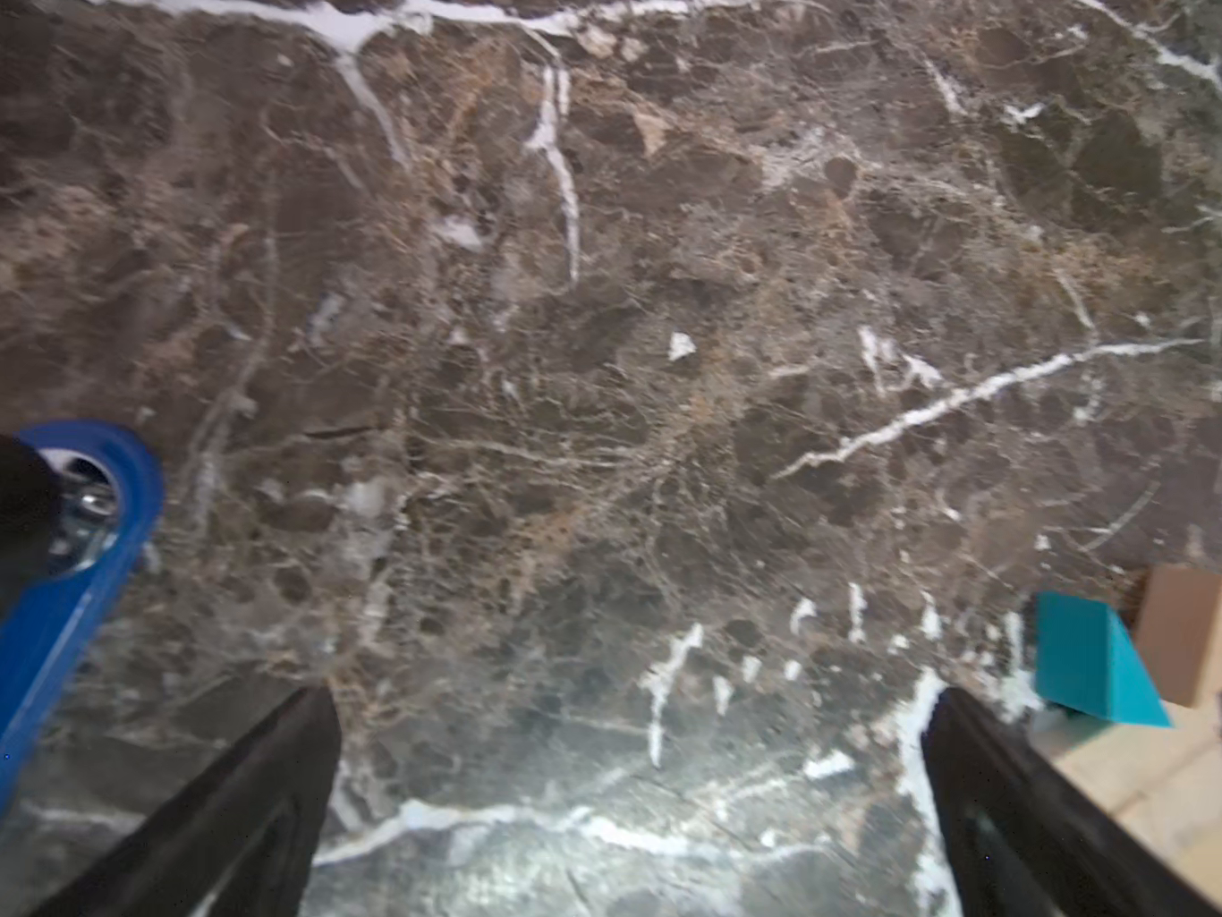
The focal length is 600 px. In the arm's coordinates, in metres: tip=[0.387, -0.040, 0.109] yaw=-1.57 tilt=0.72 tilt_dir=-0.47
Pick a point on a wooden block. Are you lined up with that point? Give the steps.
Wooden block: at (1158, 773)
Where the gripper would land, going straight down: (511, 607)
Error right in the image ~ 0.282 m
Error up in the image ~ -0.081 m
Image right, in the arm's axes = (cos(yaw), sin(yaw)) = (cos(-1.57), sin(-1.57)) = (0.001, -1.000)
Image up, in the arm's axes = (-sin(yaw), cos(yaw)) = (1.000, 0.001)
Move = error right * image right + error up * image up = 0.282 * (0.001, -1.000) + (-0.081) * (1.000, 0.001) = (-0.081, -0.282) m
Goal = tip + move = (0.387, -0.040) + (-0.081, -0.282) = (0.306, -0.322) m
Distance to move = sqrt((-0.081)**2 + (-0.282)**2) = 0.293 m
Lined up (within 0.02 m)? 0.293 >= 0.02, so no
